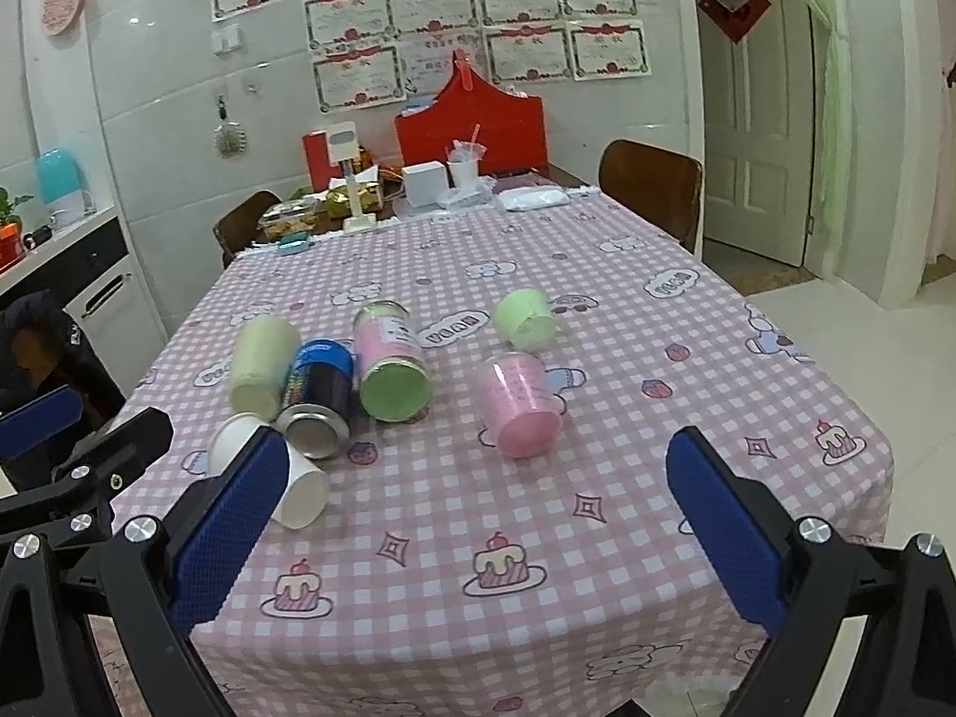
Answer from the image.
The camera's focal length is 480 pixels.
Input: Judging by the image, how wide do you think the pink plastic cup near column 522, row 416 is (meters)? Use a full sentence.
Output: Side to side, the width of the pink plastic cup near column 522, row 416 is about 0.059m.
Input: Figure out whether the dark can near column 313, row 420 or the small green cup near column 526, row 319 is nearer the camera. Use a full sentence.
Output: Comparing the small green cup near column 526, row 319 and the dark can near column 313, row 420, the smaller distance from the camera belongs to the dark can.
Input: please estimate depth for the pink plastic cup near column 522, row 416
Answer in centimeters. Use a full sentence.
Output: The pink plastic cup near column 522, row 416 is at a depth of 34.8cm.
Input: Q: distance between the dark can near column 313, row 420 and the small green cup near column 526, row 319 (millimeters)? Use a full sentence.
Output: The distance of the dark can near column 313, row 420 from the small green cup near column 526, row 319 is about 231mm.
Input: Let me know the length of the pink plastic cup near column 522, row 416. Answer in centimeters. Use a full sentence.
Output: The longest measurement of the pink plastic cup near column 522, row 416 is around 8.9cm.
